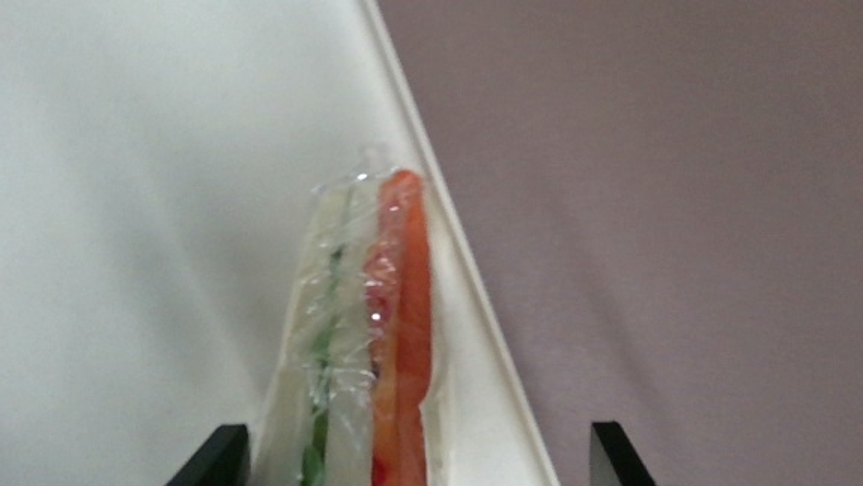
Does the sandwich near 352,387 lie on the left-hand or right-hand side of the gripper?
left

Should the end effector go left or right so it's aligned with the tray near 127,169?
left

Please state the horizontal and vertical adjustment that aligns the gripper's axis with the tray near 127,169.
13.2 centimetres left / 6.7 centimetres up

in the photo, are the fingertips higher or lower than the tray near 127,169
lower

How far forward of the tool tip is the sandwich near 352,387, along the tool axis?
roughly 1.1 centimetres

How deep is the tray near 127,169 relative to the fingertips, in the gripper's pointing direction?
roughly 9.7 centimetres

